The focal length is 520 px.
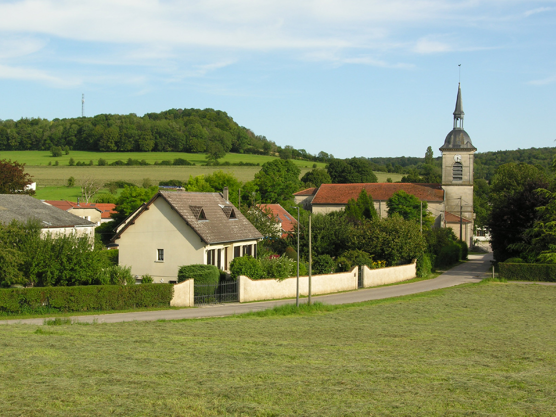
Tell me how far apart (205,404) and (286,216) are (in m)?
58.1

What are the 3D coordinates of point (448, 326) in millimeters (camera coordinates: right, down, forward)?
(7158, 4975, 22035)

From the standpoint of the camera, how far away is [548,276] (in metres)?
41.6

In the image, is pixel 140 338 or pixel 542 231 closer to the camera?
pixel 140 338

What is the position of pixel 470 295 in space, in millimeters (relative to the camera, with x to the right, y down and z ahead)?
(12757, 5734, 34722)

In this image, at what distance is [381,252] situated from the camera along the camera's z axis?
4322 centimetres

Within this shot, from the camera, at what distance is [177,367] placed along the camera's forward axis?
12358 mm

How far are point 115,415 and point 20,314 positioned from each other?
19.8 metres

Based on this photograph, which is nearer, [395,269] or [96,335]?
[96,335]

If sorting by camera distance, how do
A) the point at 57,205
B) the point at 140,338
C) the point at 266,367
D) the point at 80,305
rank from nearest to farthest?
the point at 266,367, the point at 140,338, the point at 80,305, the point at 57,205

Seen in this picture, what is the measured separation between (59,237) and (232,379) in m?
21.8

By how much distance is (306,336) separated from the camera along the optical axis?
18.8 metres

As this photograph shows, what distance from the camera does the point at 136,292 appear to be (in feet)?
91.7

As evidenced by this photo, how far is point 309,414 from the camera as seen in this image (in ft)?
28.5

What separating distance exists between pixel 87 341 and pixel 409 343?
10356 millimetres

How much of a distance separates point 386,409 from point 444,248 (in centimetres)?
4791

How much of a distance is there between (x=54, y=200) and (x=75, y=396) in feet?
235

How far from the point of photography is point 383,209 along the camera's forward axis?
77.2 metres

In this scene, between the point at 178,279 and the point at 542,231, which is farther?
the point at 542,231

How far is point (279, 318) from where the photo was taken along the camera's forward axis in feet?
81.0

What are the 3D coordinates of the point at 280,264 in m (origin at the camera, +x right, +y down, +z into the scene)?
(0.17, 3.57, 33.13)

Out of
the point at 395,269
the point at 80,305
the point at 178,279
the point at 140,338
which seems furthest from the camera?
the point at 395,269

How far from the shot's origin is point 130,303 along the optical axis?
27881 millimetres
